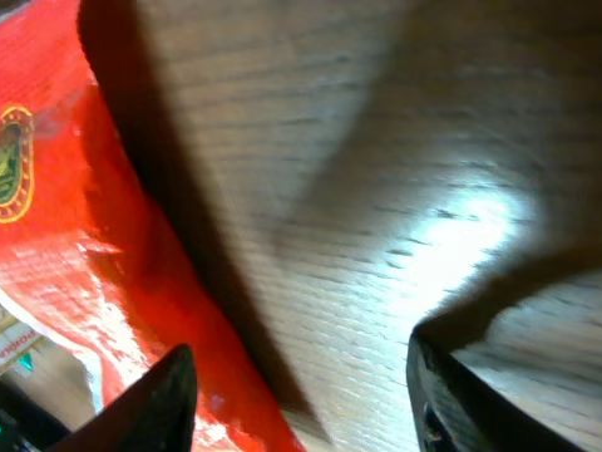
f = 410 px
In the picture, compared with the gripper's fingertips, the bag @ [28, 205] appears higher.
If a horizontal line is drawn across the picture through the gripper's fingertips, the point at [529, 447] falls below it.
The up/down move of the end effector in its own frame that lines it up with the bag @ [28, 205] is 0.036 metres up.
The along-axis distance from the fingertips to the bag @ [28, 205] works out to 0.015 metres.
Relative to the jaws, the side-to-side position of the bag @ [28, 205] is 0.061 metres left.
